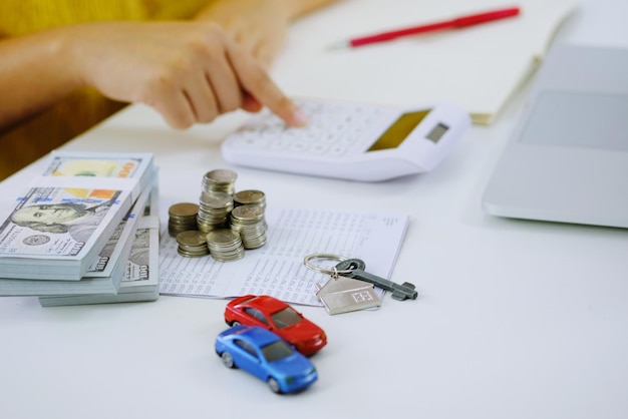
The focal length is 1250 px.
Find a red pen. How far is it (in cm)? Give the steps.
Position in the image: (431, 27)
Endpoints: (333, 45), (518, 11)
Apparent size = √((518 − 333)² + (45 − 11)²) = 188 px
Actual size ≈ 16.7 cm
Depth = focal length × actual size ÷ apparent size = 1250 × 16.7 ÷ 188 = 111.0 cm
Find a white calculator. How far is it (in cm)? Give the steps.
Position in the image: (348, 139)
Endpoints: (222, 147), (462, 133)
Apparent size = √((462 − 222)² + (147 − 133)²) = 240 px
Actual size ≈ 16.1 cm
Depth = focal length × actual size ÷ apparent size = 1250 × 16.1 ÷ 240 = 83.9 cm
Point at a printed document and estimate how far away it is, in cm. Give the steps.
Position in the image: (288, 255)
Endpoints: (160, 285), (406, 229)
Apparent size = √((406 − 160)² + (285 − 229)²) = 252 px
Actual size ≈ 14.5 cm
Depth = focal length × actual size ÷ apparent size = 1250 × 14.5 ÷ 252 = 71.9 cm
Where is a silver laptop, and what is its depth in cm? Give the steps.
Position in the image: (569, 142)
Endpoints: (545, 219), (601, 48)
Apparent size = √((601 − 545)² + (219 − 48)²) = 180 px
Actual size ≈ 11.5 cm
Depth = focal length × actual size ÷ apparent size = 1250 × 11.5 ÷ 180 = 79.9 cm
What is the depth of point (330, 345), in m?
0.637
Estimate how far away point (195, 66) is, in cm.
87.1
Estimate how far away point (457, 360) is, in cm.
62.6
